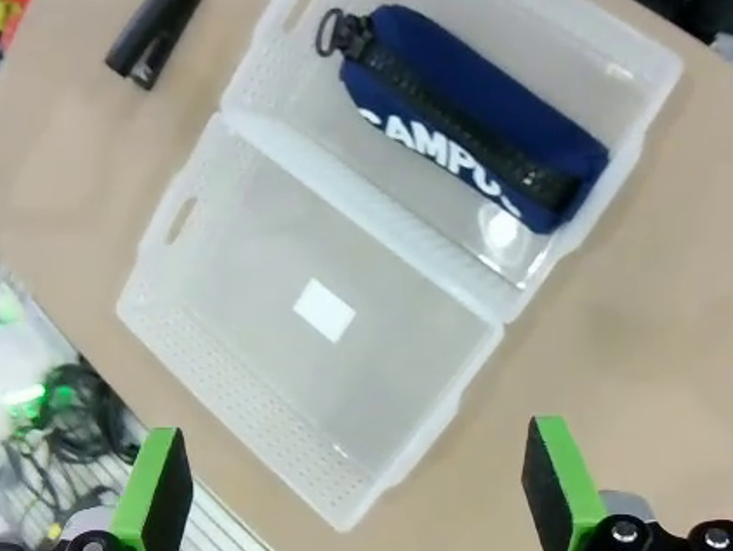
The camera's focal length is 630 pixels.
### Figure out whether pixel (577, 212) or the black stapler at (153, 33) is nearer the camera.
pixel (577, 212)

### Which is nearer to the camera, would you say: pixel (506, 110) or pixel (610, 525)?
pixel (610, 525)

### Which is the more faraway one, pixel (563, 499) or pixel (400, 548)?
pixel (400, 548)

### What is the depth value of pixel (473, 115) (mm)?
402

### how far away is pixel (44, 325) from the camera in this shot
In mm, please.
888

